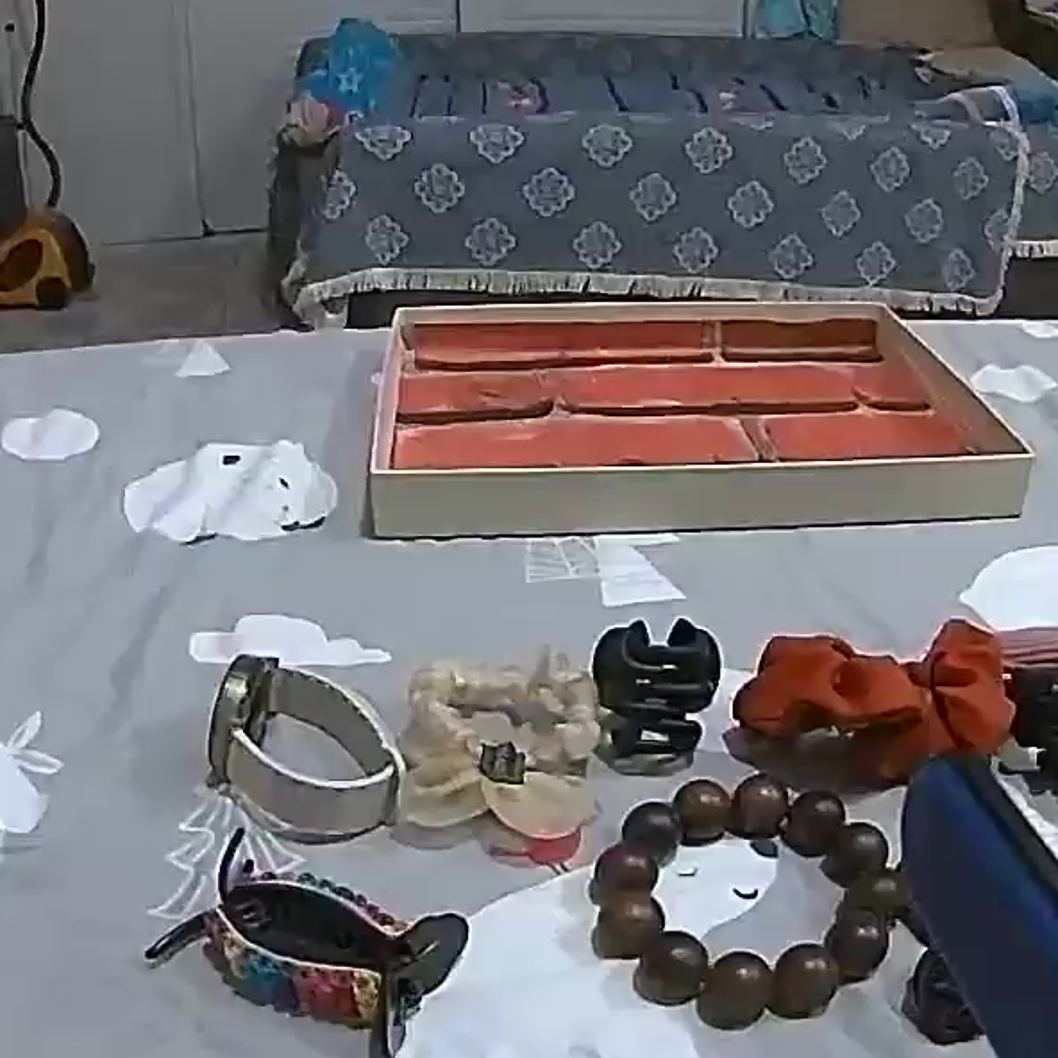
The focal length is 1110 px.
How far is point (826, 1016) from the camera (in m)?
0.270
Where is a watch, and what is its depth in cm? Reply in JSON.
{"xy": [260, 692], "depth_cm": 38.3}
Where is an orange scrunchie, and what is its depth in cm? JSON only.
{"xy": [905, 717], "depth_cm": 33.5}
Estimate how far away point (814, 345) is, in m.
0.724
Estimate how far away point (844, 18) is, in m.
3.605
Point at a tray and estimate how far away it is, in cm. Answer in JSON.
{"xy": [517, 419], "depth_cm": 63.8}
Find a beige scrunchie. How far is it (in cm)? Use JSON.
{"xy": [458, 708], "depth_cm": 39.1}
